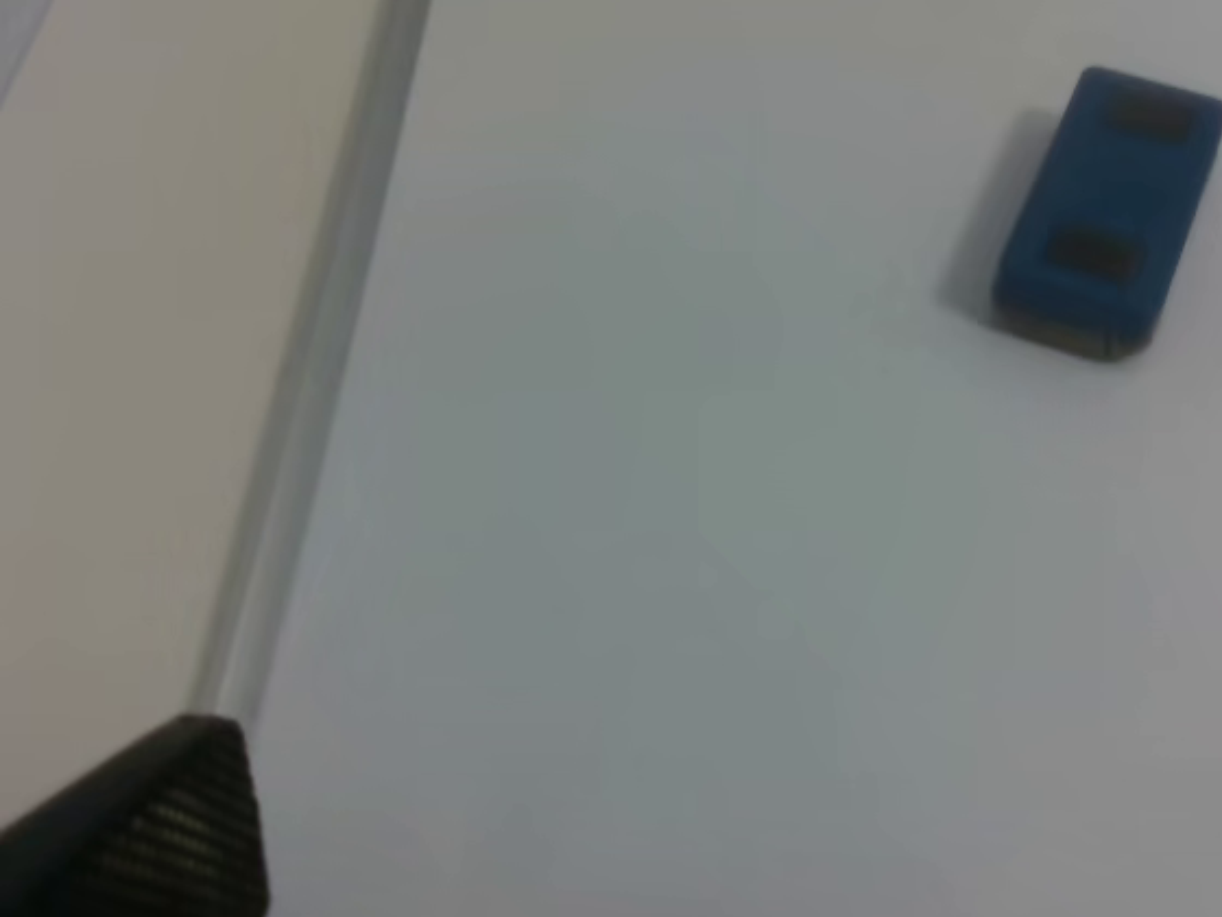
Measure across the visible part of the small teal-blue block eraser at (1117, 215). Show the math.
True size: about 5.3 cm
Edges: (1032, 185), (1186, 239)
Size in the image = sqrt((1186 - 1032)^2 + (239 - 185)^2) = 163 px
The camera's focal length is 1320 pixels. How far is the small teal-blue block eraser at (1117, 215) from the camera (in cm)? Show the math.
Depth = focal length * true size / size in the image = 1320 * 5.3 / 163 = 42.9 cm
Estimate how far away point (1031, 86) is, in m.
0.51
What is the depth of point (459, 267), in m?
0.48
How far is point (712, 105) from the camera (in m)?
0.51
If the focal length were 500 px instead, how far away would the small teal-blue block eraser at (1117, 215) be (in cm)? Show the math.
Depth = focal length * true size / size in the image = 500 * 5.3 / 163 = 16.3 cm
